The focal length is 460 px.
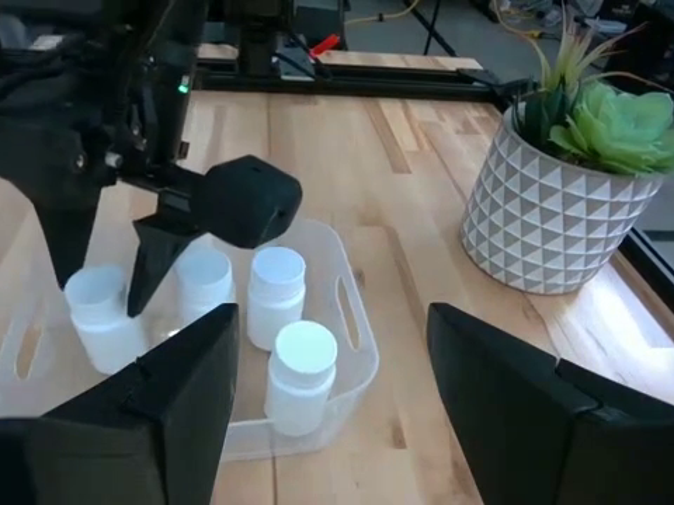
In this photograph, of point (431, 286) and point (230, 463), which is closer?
point (230, 463)

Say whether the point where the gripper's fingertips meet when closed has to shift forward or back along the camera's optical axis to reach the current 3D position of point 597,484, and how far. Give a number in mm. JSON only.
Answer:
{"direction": "back", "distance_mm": 49}

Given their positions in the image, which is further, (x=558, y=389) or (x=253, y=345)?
(x=253, y=345)

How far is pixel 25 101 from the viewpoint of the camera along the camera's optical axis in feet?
0.610

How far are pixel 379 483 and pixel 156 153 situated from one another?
23.3cm

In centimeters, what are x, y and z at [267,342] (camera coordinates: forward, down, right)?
(32.1, 6.4, -5.0)

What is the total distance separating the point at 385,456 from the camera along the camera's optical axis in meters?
0.295

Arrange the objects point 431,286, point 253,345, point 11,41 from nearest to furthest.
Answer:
point 253,345 → point 431,286 → point 11,41

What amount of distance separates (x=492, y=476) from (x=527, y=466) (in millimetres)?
12

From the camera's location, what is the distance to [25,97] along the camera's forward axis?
187 mm

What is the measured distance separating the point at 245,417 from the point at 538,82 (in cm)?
34.4

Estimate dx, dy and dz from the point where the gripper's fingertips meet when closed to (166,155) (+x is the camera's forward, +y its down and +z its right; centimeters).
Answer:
(13.0, -7.0, -9.4)

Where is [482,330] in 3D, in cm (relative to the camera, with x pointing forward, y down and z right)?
(9.4, 1.6, 2.9)

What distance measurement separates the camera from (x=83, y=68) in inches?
7.83

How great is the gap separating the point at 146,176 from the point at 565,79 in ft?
1.052

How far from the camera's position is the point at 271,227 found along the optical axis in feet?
0.727

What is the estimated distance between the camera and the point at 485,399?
3.43 inches

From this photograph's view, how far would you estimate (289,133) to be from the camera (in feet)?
1.905

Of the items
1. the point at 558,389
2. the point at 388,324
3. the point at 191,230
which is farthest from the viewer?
the point at 388,324

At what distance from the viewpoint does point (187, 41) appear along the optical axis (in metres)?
0.224

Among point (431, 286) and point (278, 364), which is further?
point (431, 286)

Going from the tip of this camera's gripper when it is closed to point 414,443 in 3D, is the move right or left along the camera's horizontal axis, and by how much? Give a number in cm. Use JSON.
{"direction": "right", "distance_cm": 4.9}

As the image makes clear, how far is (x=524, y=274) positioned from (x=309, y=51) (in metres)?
0.471

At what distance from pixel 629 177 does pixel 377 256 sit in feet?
0.667

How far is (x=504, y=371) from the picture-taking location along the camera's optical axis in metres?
0.080

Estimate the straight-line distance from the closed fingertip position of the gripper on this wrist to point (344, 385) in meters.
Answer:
0.222

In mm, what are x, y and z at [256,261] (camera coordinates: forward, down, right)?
(298, 6, -53)
